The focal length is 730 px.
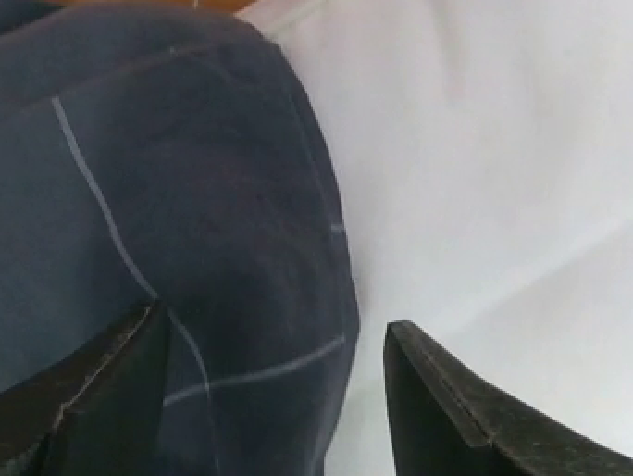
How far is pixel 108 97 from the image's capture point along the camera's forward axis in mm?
158

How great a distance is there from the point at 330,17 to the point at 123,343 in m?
0.09

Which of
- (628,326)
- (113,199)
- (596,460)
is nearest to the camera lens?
(596,460)

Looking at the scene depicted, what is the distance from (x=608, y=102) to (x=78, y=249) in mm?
123

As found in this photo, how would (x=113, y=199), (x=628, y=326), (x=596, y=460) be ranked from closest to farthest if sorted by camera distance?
(x=596, y=460) → (x=113, y=199) → (x=628, y=326)

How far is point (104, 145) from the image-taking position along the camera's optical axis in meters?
0.16

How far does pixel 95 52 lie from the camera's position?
159 millimetres

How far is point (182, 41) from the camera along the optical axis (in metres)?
0.16

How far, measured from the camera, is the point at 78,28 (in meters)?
0.16

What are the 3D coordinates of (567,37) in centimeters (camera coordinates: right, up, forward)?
(5.5, 4.4, 16.1)

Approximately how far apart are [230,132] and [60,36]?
4.4 centimetres

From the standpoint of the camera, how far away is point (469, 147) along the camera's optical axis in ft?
0.54

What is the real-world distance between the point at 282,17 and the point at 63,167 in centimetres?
6.0

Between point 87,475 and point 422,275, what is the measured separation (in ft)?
0.32

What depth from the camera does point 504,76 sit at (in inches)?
6.37

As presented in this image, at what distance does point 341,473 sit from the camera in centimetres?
18.4

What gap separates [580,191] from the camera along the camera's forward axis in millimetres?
169

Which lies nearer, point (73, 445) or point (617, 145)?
point (73, 445)

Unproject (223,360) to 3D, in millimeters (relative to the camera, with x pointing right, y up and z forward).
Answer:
(-21, -27, 158)

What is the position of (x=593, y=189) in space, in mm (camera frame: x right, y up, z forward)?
(63, 11, 169)

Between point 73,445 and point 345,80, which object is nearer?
point 73,445

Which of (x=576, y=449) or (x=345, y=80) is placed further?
(x=345, y=80)

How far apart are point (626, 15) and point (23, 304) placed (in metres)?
0.15
